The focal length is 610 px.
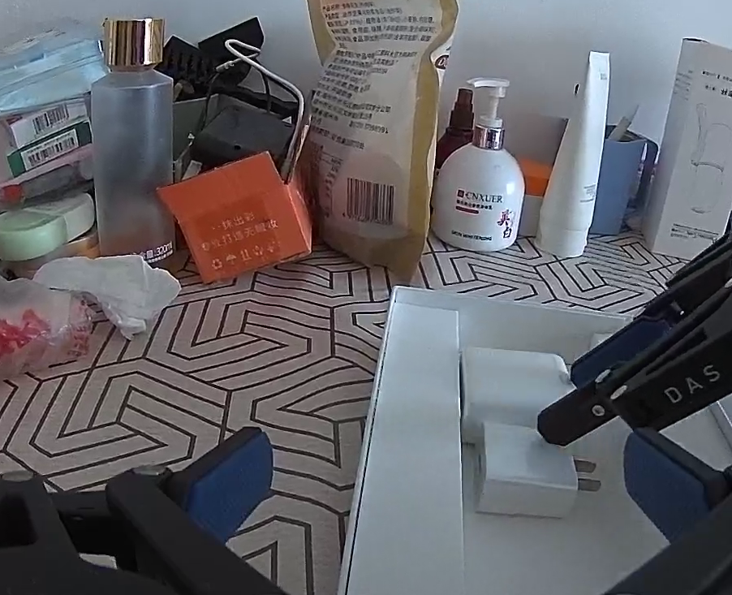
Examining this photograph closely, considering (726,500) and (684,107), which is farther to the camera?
(684,107)

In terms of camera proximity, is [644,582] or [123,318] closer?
[644,582]

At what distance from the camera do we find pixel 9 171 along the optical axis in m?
0.380

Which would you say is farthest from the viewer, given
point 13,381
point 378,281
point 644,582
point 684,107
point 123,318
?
point 684,107

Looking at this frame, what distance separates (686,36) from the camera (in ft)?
1.788

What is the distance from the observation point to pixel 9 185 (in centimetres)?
38.5

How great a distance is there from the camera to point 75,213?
1.313 feet

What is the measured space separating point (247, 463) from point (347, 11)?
405 mm

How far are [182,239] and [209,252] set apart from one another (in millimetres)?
26

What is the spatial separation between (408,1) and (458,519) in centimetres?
33.1

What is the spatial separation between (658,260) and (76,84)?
1.729 feet

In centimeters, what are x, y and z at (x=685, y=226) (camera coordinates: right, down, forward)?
(30.8, -6.9, 52.7)

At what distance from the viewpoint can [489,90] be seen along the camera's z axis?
47.3cm

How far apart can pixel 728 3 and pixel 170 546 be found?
0.713 m

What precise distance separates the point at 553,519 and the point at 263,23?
0.503 m

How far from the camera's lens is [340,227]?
45.6 centimetres

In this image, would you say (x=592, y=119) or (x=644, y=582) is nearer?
(x=644, y=582)

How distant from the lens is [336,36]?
462 millimetres

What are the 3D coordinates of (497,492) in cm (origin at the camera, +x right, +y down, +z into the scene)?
(5.3, 8.1, 23.9)

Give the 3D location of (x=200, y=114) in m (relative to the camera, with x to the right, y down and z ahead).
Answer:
(-0.143, -0.153, 0.486)

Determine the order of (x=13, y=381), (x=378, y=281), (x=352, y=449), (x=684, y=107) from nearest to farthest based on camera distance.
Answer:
1. (x=352, y=449)
2. (x=13, y=381)
3. (x=378, y=281)
4. (x=684, y=107)

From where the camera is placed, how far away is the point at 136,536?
0.263 feet

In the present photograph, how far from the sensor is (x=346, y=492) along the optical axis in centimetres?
25.4
